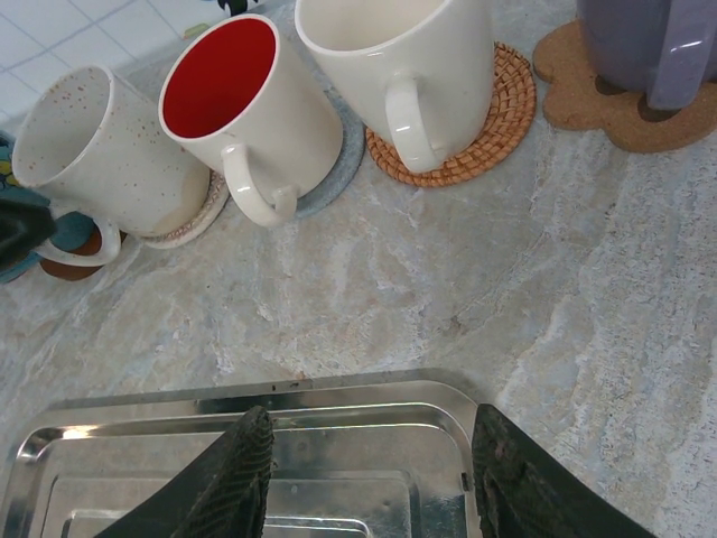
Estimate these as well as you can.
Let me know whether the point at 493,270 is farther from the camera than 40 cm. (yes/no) No
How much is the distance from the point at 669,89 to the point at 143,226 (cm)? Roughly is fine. 31
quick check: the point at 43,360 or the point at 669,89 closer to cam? point at 669,89
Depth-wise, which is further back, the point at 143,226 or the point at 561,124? point at 143,226
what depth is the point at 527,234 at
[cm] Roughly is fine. 23
